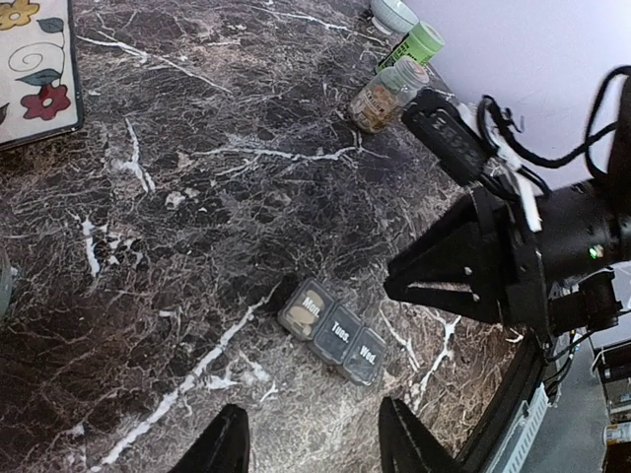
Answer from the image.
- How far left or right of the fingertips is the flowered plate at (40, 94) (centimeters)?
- left 20.6 cm
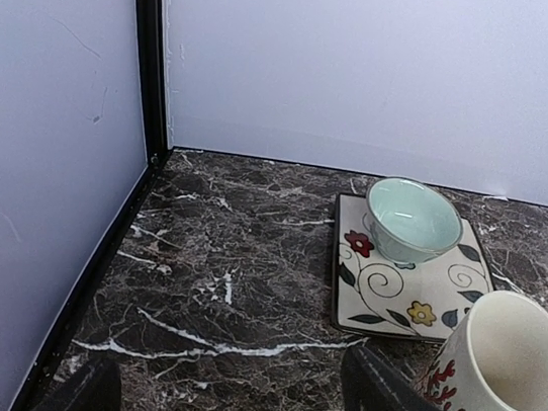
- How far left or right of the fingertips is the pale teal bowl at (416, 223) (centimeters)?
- right 22.5 cm
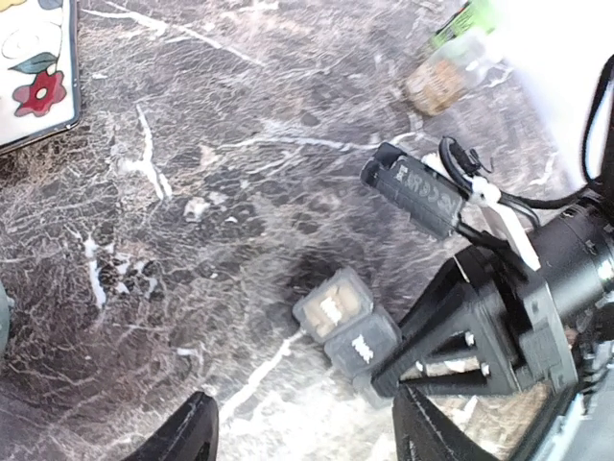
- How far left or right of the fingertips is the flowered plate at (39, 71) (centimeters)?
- left 17.5 cm
